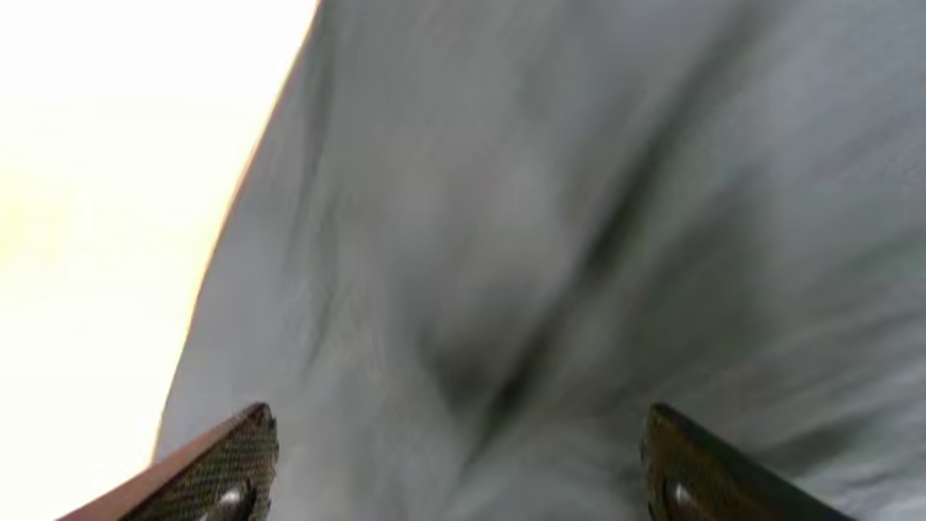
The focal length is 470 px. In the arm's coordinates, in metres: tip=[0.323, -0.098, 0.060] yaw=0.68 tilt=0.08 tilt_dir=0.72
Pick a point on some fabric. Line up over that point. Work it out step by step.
Fabric: pixel (576, 222)
Spot straight below the gripper: (444, 265)
Offset right in the image ~ 0.045 m
Offset up in the image ~ 0.015 m
Image right, in the arm's axes = (cos(yaw), sin(yaw)) = (cos(0.68), sin(0.68)) = (0.778, 0.629)
Image up, in the arm's axes = (-sin(yaw), cos(yaw)) = (-0.629, 0.778)
Move = offset right * image right + offset up * image up = 0.045 * (0.778, 0.629) + 0.015 * (-0.629, 0.778) = (0.026, 0.040) m
New position = tip + move = (0.323, -0.098) + (0.026, 0.040) = (0.349, -0.058) m
Distance to move = sqrt(0.026**2 + 0.040**2) = 0.048 m
Already lined up (within 0.02 m)? 0.048 >= 0.02, so no
